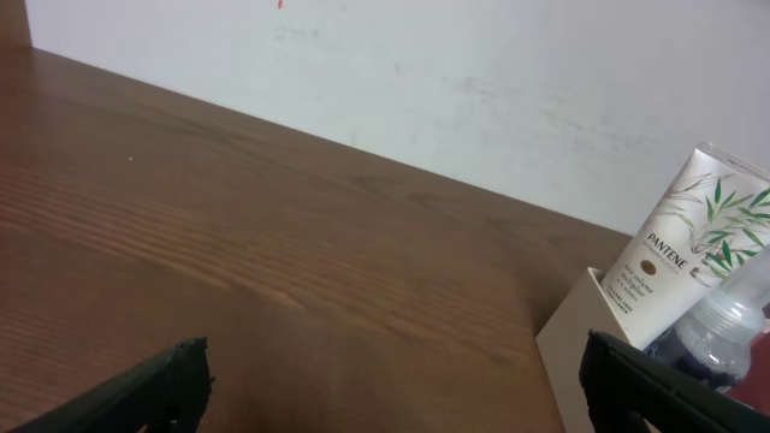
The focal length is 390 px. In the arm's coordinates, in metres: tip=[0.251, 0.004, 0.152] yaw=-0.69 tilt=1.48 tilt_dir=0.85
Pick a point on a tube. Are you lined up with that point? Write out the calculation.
Tube: pixel (682, 245)
Spot straight below the gripper: below the picture
Error right in the picture ≈ 0.207 m
Error up in the picture ≈ 0.144 m
Picture right, in the arm's axes = (cos(yaw), sin(yaw)) = (cos(-0.69), sin(-0.69)) = (0.771, -0.637)
Picture up, in the arm's axes = (-sin(yaw), cos(yaw)) = (0.637, 0.771)
Move = error right · picture right + error up · picture up = 0.207 · (0.771, -0.637) + 0.144 · (0.637, 0.771) = (0.251, -0.021) m
New position = tip + move = (0.251, 0.004) + (0.251, -0.021) = (0.502, -0.017) m
Length of the move = √(0.251² + (-0.021)²) = 0.252 m
Lined up (within 0.02 m)? 0.252 ≥ 0.02, so no
